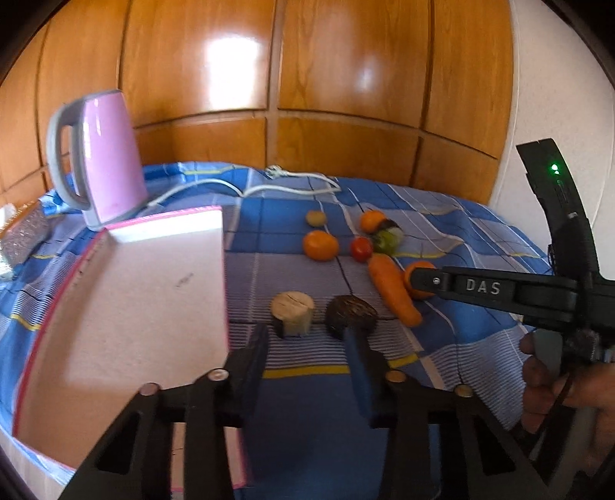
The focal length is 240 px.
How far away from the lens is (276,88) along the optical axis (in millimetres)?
406

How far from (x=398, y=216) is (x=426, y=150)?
0.310 m

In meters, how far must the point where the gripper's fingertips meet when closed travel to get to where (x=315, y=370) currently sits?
0.044

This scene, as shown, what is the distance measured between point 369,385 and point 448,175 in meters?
0.727

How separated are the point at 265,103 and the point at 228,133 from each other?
4.24 inches

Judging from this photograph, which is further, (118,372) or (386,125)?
(386,125)

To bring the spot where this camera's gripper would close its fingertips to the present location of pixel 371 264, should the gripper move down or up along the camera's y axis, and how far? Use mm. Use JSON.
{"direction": "up", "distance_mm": 39}

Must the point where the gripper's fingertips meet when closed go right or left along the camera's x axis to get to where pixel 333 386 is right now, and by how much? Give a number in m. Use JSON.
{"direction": "right", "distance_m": 0.019}

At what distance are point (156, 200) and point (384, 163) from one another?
0.540 metres

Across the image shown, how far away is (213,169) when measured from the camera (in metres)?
0.478

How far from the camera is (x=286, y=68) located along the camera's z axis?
377mm

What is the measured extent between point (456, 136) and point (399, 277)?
58.6 centimetres

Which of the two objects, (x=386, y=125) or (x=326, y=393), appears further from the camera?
(x=386, y=125)

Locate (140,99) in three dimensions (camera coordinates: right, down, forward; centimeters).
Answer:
(-38.8, -39.8, 34.2)

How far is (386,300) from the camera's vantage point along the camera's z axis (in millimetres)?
213

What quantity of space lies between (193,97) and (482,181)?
0.885 meters

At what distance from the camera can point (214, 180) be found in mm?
457

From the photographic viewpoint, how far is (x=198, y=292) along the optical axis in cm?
20.4

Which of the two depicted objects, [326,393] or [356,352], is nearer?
[356,352]

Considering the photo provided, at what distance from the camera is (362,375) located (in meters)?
0.081

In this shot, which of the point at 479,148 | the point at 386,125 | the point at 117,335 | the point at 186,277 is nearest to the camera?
the point at 117,335

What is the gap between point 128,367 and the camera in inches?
5.12

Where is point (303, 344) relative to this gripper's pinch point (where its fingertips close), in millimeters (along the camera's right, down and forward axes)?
(-1, 24, 44)

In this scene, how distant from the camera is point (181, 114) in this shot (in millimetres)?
399

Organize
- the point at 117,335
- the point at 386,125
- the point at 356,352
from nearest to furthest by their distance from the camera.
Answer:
the point at 356,352 → the point at 117,335 → the point at 386,125

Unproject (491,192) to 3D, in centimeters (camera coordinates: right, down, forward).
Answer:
(67.6, -27.6, 62.7)

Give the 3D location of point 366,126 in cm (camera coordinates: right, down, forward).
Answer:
(14.7, -34.1, 48.3)
